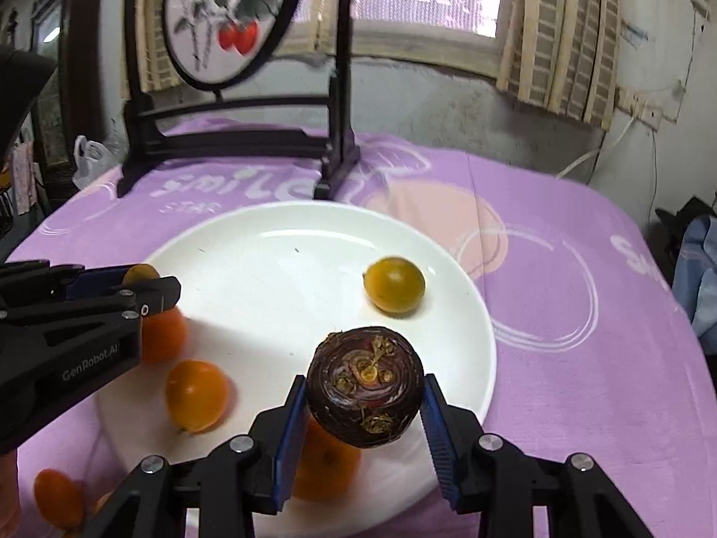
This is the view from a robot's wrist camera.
To pick up the dark brown round fruit, how wide is it across?
Approximately 4.1 centimetres
Depth of the dark brown round fruit from the viewer?
Approximately 10.4 centimetres
